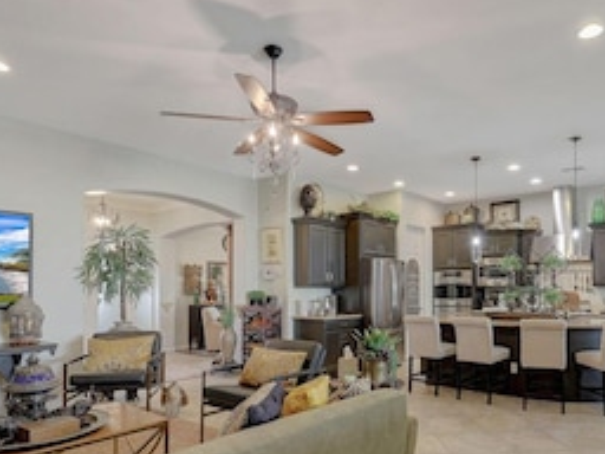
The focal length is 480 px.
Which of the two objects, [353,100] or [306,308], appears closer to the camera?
[353,100]

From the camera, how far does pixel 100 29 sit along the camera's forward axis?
326 centimetres

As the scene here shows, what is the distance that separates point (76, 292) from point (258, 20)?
351 centimetres

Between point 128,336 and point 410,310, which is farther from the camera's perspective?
point 410,310

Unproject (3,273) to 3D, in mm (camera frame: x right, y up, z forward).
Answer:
(-2649, -507, 4773)

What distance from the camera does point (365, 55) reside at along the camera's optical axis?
133 inches

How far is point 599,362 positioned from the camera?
13.1ft

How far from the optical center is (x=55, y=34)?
3368 mm

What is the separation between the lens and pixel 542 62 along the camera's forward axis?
11.1ft

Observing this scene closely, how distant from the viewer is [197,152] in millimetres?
5791

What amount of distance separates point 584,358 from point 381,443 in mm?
3126

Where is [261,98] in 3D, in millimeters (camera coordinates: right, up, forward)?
(-198, 749, 3190)

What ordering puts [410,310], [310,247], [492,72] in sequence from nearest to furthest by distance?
1. [492,72]
2. [310,247]
3. [410,310]

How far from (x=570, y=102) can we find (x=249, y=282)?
4.46 meters

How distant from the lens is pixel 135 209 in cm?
947

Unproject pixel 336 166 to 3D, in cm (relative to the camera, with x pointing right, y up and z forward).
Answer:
(56, 70, 645)

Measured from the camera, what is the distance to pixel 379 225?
7282mm

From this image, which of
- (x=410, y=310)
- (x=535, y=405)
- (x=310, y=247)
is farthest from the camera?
(x=410, y=310)

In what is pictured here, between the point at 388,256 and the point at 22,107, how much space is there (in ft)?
15.9

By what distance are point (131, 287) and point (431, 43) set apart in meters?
4.31

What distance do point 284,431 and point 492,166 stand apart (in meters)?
5.40

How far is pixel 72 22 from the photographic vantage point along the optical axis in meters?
3.21

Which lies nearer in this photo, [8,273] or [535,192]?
[8,273]
